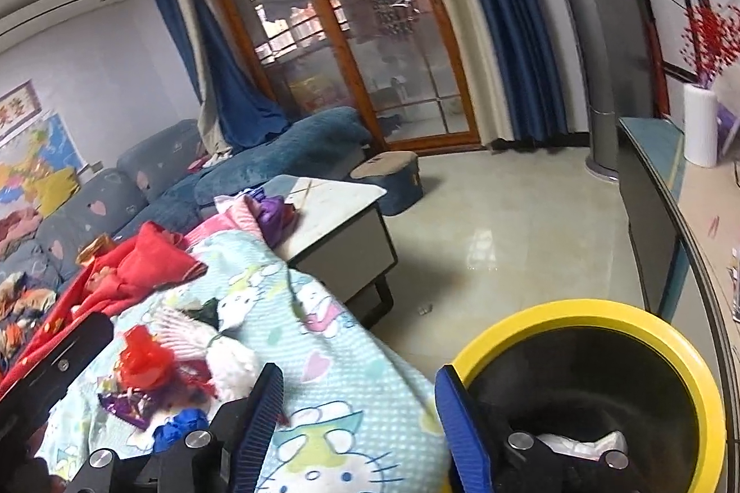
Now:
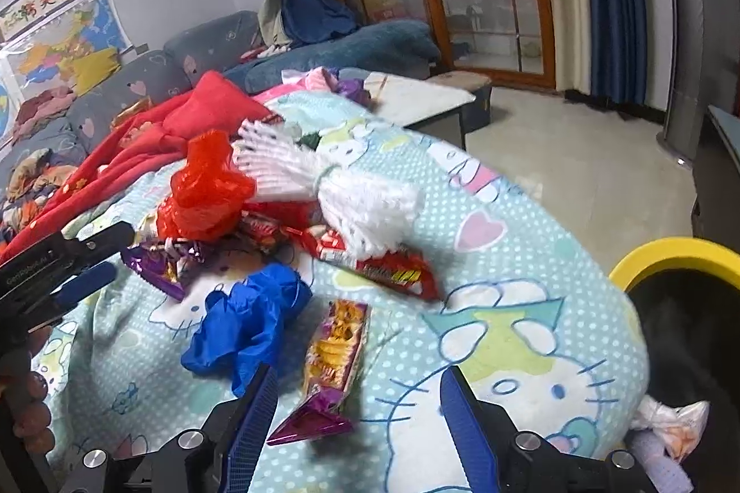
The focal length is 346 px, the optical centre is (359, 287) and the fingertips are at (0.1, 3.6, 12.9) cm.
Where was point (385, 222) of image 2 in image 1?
[237, 381]
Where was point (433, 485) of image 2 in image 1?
out of view
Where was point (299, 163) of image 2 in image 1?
[194, 338]
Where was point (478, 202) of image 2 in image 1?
[321, 340]
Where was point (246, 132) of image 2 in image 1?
[160, 315]
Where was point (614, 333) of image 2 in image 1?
[402, 431]
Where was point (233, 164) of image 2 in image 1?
[156, 342]
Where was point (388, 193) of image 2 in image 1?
[240, 359]
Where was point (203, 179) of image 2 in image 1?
[138, 356]
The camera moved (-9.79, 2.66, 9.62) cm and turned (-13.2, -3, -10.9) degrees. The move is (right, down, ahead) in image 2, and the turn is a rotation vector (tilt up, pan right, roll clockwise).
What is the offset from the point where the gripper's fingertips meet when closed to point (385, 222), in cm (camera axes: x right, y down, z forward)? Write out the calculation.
In image 1: (237, 381)
Lens distortion: too large to triangulate
Estimated depth ≈ 16.0 cm
Right of the camera = (x - centre x) * depth / focal length = (385 - 359) * 16.0 / 346 = 1.2 cm
Down from the camera = (y - centre y) * depth / focal length = (222 - 287) * 16.0 / 346 = -3.0 cm
From the fingertips = (right, down, depth) - fingertips = (1.2, -3.0, 16.0) - (0.1, 3.6, 12.9) = (1.1, -6.6, 3.1) cm
Between the fingers? no
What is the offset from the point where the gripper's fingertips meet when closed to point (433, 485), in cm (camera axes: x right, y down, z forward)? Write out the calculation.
In image 1: out of view, so can't triangulate
Estimated depth ≈ 11.3 cm
Right of the camera ≈ 2.8 cm
Down from the camera ≈ 7.5 cm
From the fingertips = (right, down, depth) - fingertips = (2.8, 7.5, 11.3) - (0.1, 3.6, 12.9) = (2.7, 3.9, -1.6) cm
Between the fingers? no
